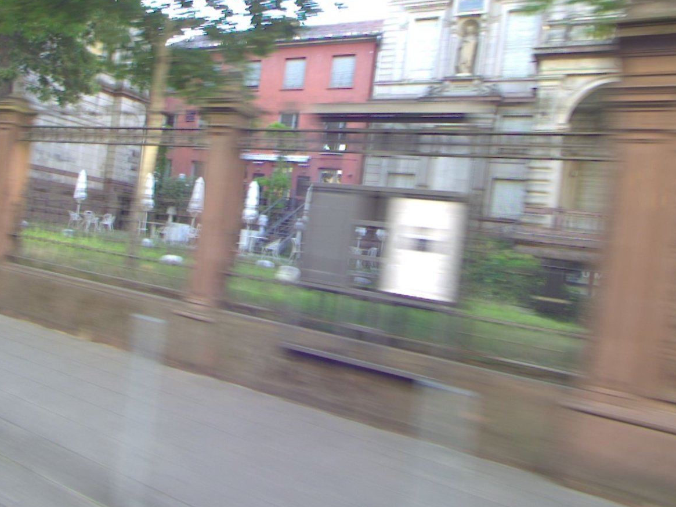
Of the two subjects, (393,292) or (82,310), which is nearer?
(393,292)

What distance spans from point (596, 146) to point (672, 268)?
90 centimetres

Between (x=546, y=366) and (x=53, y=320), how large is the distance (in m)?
5.03

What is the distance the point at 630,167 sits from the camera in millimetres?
3804

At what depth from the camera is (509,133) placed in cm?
422

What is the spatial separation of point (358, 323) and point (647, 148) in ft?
8.22

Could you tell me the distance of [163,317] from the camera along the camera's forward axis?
546 centimetres

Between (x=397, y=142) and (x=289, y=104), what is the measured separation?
45.9 inches

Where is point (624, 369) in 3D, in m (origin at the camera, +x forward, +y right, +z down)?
(3.78, 1.78, 0.70)

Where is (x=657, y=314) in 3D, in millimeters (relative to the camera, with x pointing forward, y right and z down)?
(3767, 1970, 366)

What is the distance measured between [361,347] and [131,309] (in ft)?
8.29

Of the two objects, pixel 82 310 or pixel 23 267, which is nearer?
pixel 82 310

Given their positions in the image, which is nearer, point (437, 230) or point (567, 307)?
point (567, 307)

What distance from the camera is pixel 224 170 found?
5.20 m

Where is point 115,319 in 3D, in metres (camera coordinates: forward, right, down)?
(5.74, -2.32, 0.66)

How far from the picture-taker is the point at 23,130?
22.3 ft

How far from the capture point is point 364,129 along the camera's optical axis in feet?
15.6

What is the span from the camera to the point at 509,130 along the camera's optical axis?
13.8 ft

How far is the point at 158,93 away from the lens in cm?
760

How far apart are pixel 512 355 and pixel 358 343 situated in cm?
123

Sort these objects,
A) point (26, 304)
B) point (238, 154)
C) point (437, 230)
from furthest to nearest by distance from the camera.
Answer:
point (26, 304) > point (238, 154) > point (437, 230)

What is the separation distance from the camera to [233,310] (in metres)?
5.62

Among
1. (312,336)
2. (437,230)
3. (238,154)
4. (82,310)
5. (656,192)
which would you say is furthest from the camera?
(82,310)
